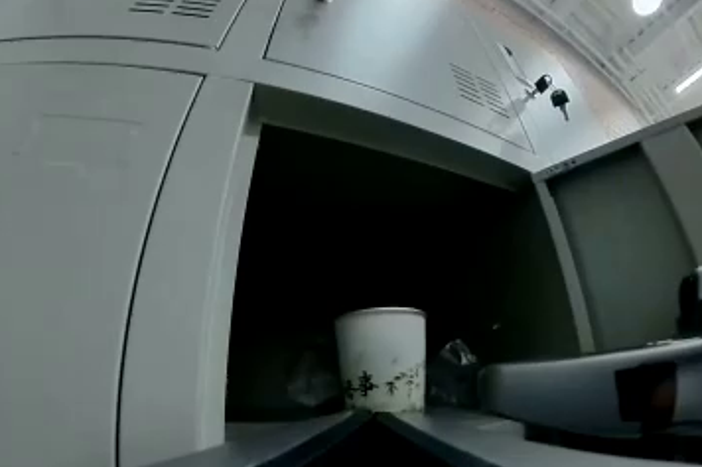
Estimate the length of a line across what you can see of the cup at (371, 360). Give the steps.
Real size ≈ 6.2 cm
Opposite edges: (338, 360), (424, 360)
Size in the image = 424 − 338 = 86 px
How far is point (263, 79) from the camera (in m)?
0.167
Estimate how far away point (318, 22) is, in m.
0.213
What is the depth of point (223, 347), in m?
0.124
